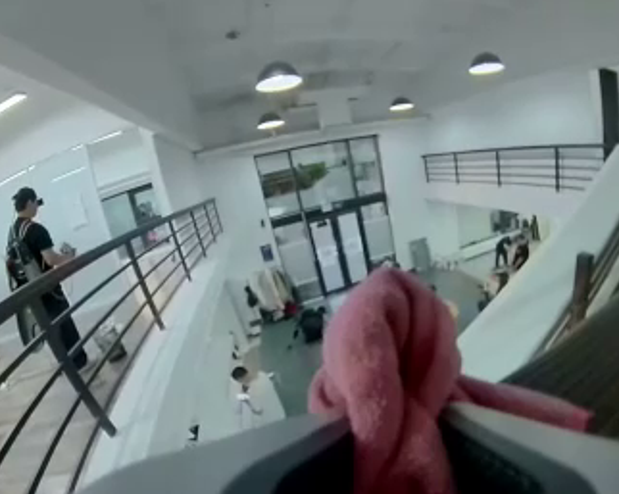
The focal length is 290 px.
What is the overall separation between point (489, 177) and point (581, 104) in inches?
100.90

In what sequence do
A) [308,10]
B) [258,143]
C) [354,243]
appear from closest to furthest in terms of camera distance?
[308,10], [258,143], [354,243]

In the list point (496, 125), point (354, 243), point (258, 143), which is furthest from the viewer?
point (354, 243)

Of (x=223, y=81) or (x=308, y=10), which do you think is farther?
(x=223, y=81)

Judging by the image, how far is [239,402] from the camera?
336.2 cm

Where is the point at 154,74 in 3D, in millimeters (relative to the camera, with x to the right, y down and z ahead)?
(-2010, -2105, 3285)

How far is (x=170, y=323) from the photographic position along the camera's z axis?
254.9 centimetres

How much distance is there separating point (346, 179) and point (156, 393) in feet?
23.468

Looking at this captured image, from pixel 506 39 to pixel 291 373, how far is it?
23.842 feet

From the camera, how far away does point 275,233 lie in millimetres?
7797

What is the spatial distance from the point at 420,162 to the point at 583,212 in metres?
6.328

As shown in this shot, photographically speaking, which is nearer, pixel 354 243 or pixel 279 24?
pixel 279 24

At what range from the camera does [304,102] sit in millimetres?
5456

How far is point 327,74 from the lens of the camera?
5.939 meters

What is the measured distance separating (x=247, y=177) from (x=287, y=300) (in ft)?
10.695

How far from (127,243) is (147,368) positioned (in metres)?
0.974

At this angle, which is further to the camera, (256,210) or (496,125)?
(256,210)

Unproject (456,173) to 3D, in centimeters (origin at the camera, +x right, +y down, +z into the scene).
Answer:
(354.5, -187.9, 637.1)

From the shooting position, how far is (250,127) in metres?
6.798

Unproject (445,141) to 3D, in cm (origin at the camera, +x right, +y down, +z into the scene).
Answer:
(339.2, -283.4, 668.5)

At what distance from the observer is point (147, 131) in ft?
12.479

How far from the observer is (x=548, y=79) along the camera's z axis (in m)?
3.430

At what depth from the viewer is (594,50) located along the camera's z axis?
90.19 inches
